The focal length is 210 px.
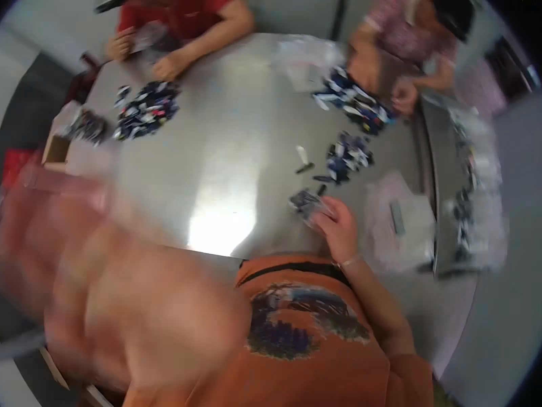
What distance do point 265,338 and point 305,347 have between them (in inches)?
1.94

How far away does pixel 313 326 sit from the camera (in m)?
0.226

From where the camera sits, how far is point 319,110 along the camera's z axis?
0.523 meters

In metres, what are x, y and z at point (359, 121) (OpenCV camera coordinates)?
(0.236, -0.215, 0.480)

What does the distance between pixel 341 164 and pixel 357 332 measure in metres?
0.365

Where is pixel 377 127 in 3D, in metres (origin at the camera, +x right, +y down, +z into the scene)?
(0.288, -0.205, 0.478)

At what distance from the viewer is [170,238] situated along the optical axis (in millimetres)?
823

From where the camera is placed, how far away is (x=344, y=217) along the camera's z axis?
35.8 cm

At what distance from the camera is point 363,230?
44.2cm

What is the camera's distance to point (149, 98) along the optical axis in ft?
1.592

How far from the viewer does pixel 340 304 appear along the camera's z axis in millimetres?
291

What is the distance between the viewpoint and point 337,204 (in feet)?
1.220

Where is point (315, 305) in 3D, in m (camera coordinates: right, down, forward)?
(0.071, 0.153, 0.284)

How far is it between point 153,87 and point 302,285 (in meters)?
0.671

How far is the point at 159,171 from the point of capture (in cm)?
78.7
